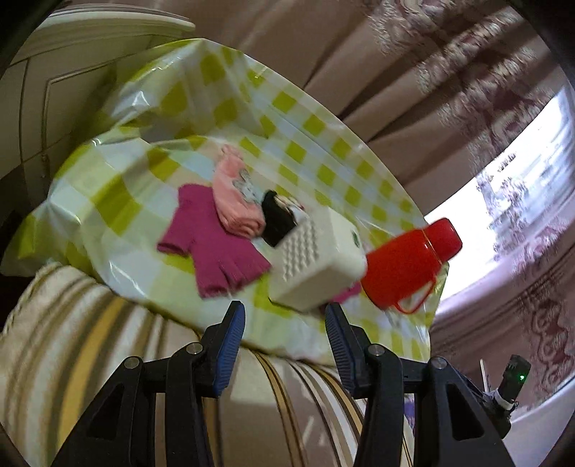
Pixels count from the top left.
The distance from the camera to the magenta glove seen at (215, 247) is 246 millimetres.
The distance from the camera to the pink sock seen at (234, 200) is 292 millimetres.
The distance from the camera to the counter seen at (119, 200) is 194 millimetres.
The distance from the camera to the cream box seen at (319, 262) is 217 millimetres.
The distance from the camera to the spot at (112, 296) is 153 millimetres.
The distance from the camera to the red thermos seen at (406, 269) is 382 millimetres.
